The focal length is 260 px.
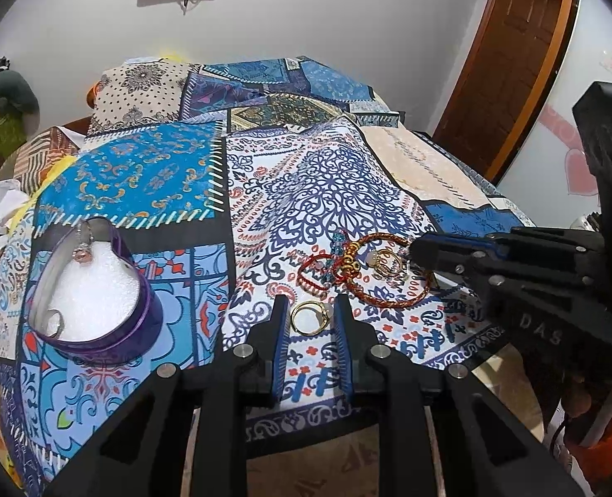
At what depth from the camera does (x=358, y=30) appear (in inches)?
43.45

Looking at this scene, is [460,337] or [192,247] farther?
[192,247]

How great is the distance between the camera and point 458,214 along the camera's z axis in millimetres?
206

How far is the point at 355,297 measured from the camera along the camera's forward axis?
0.137 meters

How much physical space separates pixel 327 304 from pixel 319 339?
0.071ft

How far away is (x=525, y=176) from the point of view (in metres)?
0.815

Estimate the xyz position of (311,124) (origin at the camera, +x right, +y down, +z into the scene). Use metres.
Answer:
(0.009, -0.217, 0.409)

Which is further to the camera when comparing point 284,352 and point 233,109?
point 233,109

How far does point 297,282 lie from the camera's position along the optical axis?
5.42 inches

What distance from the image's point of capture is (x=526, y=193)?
2.707 ft

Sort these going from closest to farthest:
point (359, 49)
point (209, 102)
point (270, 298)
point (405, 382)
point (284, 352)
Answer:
point (405, 382)
point (284, 352)
point (270, 298)
point (209, 102)
point (359, 49)

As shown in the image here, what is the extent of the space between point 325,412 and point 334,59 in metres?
1.691

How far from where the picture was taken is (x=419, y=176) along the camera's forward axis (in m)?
0.276

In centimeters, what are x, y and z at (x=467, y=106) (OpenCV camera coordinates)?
(126.1, -110.5, 147.3)

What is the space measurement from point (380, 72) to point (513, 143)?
104.5cm

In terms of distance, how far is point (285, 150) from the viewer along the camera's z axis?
27.6cm

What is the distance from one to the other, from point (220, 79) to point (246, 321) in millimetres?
620

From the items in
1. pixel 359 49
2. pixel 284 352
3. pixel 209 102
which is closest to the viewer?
pixel 284 352

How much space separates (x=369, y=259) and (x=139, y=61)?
0.711 meters

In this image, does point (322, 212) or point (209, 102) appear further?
point (209, 102)

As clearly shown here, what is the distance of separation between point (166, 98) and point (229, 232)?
1.432ft

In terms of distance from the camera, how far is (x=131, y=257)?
163mm

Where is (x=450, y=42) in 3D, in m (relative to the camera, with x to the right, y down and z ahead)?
(1.113, -1.592, 1.245)
